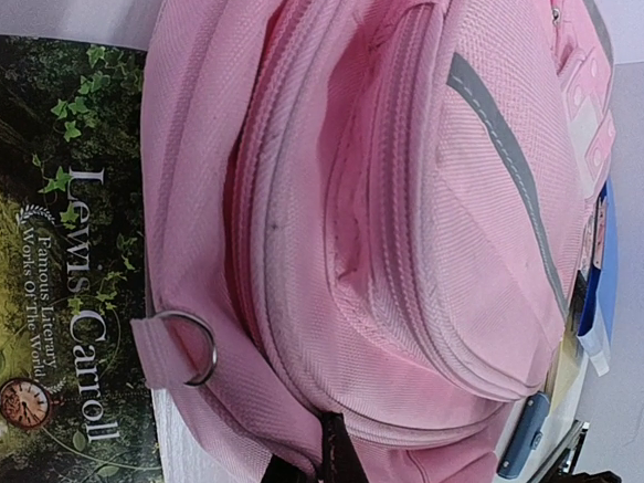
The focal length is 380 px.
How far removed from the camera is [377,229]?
8.7 cm

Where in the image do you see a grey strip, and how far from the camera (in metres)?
[503,150], 0.115 metres

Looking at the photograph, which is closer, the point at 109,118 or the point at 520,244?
the point at 109,118

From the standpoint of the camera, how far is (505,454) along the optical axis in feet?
1.071

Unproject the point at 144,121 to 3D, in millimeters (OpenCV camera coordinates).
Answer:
(-46, -31, 86)

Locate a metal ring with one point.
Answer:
[188, 348]

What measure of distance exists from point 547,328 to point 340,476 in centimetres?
17.0

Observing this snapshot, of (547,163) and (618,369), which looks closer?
(547,163)

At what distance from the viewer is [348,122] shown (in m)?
0.088

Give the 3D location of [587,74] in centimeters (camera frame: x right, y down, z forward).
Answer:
(17.7, -11.1, 19.1)

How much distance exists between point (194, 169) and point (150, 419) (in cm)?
8.1

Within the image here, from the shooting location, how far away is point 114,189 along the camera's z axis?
95 mm

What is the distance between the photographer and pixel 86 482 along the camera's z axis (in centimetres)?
8.9

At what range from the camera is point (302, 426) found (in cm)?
8.2

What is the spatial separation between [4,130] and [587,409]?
2.903 ft

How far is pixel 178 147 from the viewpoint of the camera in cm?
8.4

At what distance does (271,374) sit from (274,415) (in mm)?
10

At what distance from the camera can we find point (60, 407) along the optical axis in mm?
86
